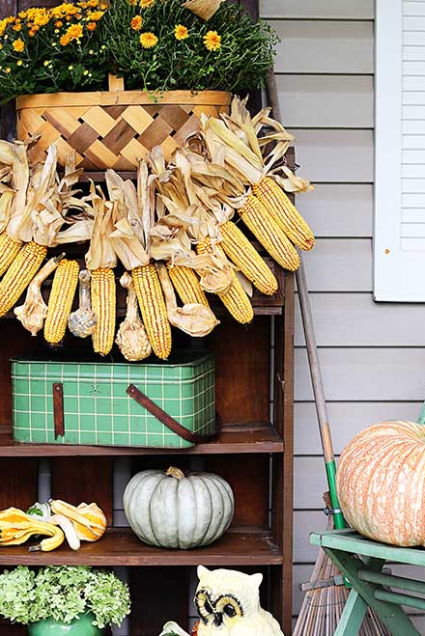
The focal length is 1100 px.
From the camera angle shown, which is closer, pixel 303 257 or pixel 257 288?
pixel 257 288

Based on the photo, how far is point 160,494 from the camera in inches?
104

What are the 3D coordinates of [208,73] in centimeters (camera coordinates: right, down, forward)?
(-1, -58, 258)

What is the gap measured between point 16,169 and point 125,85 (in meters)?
0.34

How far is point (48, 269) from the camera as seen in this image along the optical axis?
8.25 ft

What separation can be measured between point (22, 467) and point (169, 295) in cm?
77

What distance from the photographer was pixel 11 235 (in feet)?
8.15

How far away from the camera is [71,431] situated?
2623mm

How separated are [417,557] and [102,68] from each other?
1318 mm

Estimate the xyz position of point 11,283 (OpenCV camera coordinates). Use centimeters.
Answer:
(-46, -8, 250)

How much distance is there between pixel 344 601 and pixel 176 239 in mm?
993

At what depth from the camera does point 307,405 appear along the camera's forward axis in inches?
119

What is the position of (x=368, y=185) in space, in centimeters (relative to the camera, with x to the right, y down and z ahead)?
(43, -36, 301)

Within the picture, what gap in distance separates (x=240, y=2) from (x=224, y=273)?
854 millimetres

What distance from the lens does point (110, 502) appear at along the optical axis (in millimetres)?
2976

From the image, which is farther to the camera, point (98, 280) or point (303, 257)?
point (303, 257)

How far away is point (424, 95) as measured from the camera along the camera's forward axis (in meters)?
2.97

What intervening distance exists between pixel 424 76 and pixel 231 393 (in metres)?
1.01

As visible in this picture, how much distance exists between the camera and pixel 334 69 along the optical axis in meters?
2.98

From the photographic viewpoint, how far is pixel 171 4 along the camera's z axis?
8.50 feet
